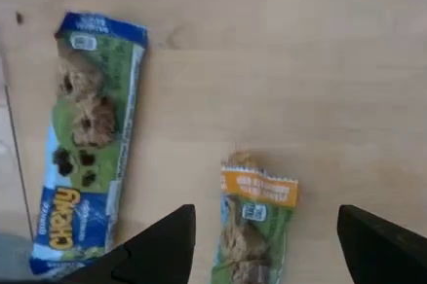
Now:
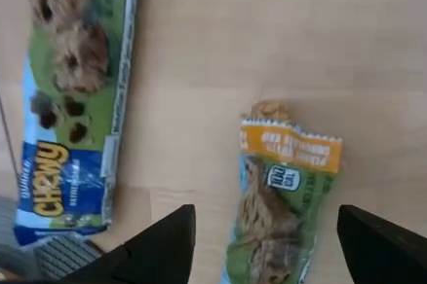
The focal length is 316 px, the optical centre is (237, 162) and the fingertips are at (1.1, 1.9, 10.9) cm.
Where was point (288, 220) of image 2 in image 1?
[259, 245]
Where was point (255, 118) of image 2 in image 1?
[232, 165]
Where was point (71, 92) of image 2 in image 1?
[85, 147]
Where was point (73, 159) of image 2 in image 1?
[84, 201]
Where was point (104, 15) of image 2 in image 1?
[113, 87]
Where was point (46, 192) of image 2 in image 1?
[60, 228]
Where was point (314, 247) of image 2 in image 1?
[282, 267]
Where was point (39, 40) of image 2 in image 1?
[61, 107]
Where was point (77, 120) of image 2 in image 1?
[88, 168]
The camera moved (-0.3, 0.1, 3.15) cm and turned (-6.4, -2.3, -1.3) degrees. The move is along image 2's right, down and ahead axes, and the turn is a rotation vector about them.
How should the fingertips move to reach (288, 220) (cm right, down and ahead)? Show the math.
Same point in image 1: (259, 245)
Lens distortion: small
Without the rotation = (259, 245) rotated by (6.4, 2.3, 1.3) degrees = (270, 209)
Parallax in x = 270 - 288 = -18 px
Pixels from centre = 270 - 237 = 33 px
Depth = (focal length × move right - pixels from centre × move ahead) / parallax = (316 × (-0.3) - 33 × 3.15) / (-18) = (-94.8 - 103.95) / (-18) = -198.75 / (-18) = 11.0 cm
Right of the camera = (x - centre x) × depth / focal length = (288 - 237) × 11.0 / 316 = 1.8 cm
Down from the camera = (y - centre y) × depth / focal length = (220 - 162) × 11.0 / 316 = 2.0 cm
Offset = (right, down, depth) - fingertips = (1.8, 2.0, 11.0) - (1.1, 1.9, 10.9) = (0.7, 0.1, 0.1) cm
Between the fingers? yes
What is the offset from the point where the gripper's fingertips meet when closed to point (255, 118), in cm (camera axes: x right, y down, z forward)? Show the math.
Same point in image 1: (232, 165)
Lens distortion: small
Without the rotation = (232, 165) rotated by (6.4, 2.3, 1.3) degrees = (245, 130)
Parallax in y = 130 - 118 = 12 px
Pixels from centre = 130 - 162 = -32 px
Depth = (focal length × move down - pixels from centre × move ahead) / parallax = (316 × 0.1 - (-32) × 3.15) / 12 = (31.6 - (-100.8)) / 12 = 132.4 / 12 = 11.0 cm
Right of the camera = (x - centre x) × depth / focal length = (255 - 237) × 11.0 / 316 = 0.6 cm
Down from the camera = (y - centre y) × depth / focal length = (118 - 162) × 11.0 / 316 = -1.5 cm
Offset = (right, down, depth) - fingertips = (0.6, -1.5, 11.0) - (1.1, 1.9, 10.9) = (-0.5, -3.4, 0.1) cm
Between the fingers? no
